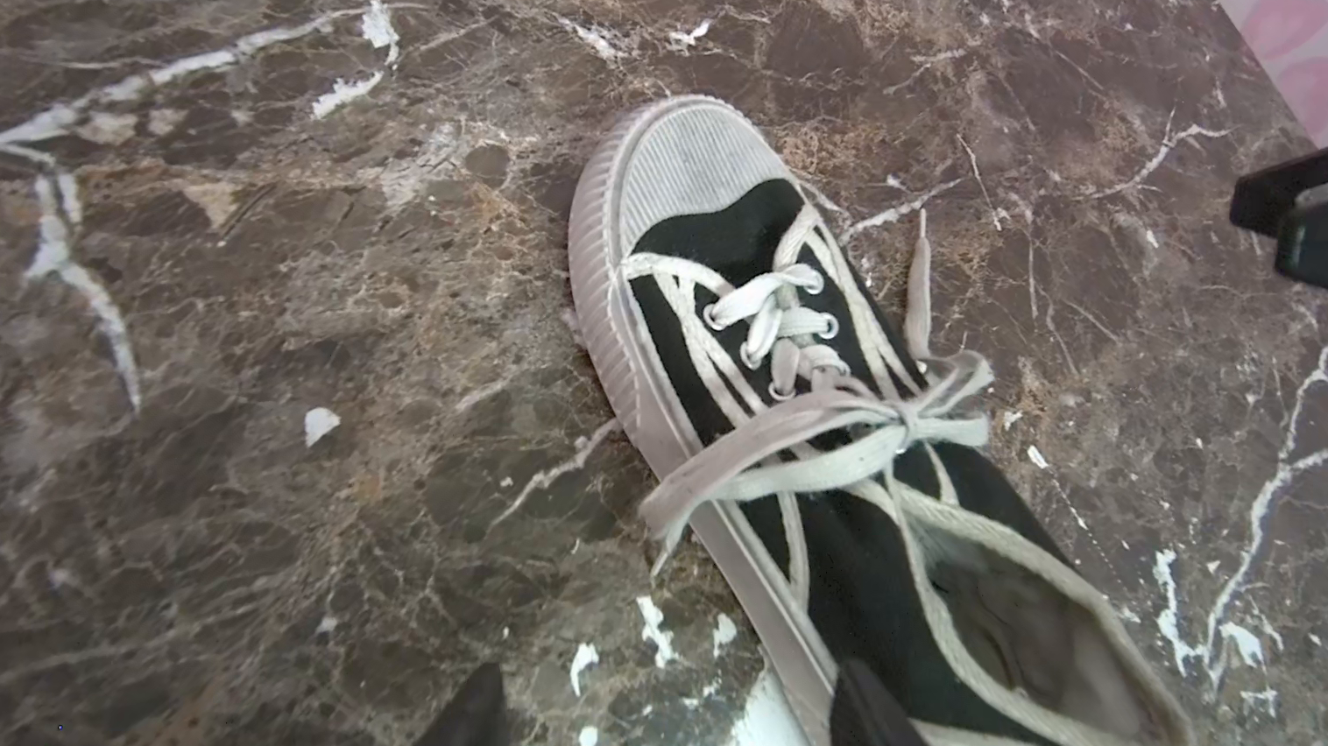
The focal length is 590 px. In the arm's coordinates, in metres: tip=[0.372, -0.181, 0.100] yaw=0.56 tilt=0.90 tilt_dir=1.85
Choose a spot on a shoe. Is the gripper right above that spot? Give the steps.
Shoe: at (885, 554)
Spot straight below the gripper: (555, 662)
Error right in the image ≈ 0.069 m
Error up in the image ≈ 0.025 m
Image right, in the arm's axes = (cos(yaw), sin(yaw)) = (cos(0.56), sin(0.56)) = (0.847, 0.531)
Image up, in the arm's axes = (-sin(yaw), cos(yaw)) = (-0.531, 0.847)
Move = error right × image right + error up × image up = 0.069 × (0.847, 0.531) + 0.025 × (-0.531, 0.847) = (0.045, 0.058) m
New position = tip + move = (0.372, -0.181) + (0.045, 0.058) = (0.417, -0.123) m
Distance to move = √(0.045² + 0.058²) = 0.073 m
Lined up (within 0.02 m)? 0.073 ≥ 0.02, so no
